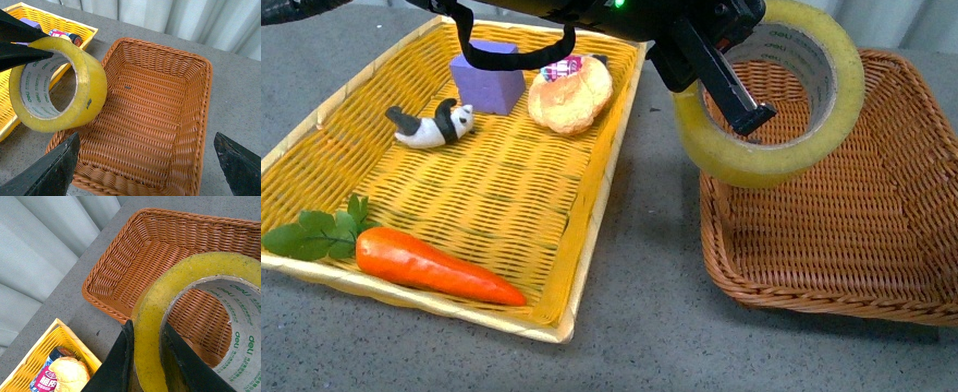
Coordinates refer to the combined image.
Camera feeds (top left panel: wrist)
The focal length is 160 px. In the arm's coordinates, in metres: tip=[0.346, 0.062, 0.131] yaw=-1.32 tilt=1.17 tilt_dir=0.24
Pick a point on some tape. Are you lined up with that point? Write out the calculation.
Tape: pixel (87, 87)
Going straight down, the gripper lands at: (132, 187)
Error right in the image ≈ -0.052 m
Error up in the image ≈ 0.069 m
Image right, in the arm's axes = (cos(yaw), sin(yaw)) = (cos(-1.32), sin(-1.32)) = (0.248, -0.969)
Image up, in the arm's axes = (-sin(yaw), cos(yaw)) = (0.969, 0.248)
Move = error right × image right + error up × image up = -0.052 × (0.248, -0.969) + 0.069 × (0.969, 0.248) = (0.054, 0.068) m
Target = tip + move = (0.346, 0.062) + (0.054, 0.068) = (0.400, 0.130) m
Distance to move = √(0.054² + 0.068²) = 0.087 m
Lined up (within 0.02 m)? 0.087 ≥ 0.02, so no
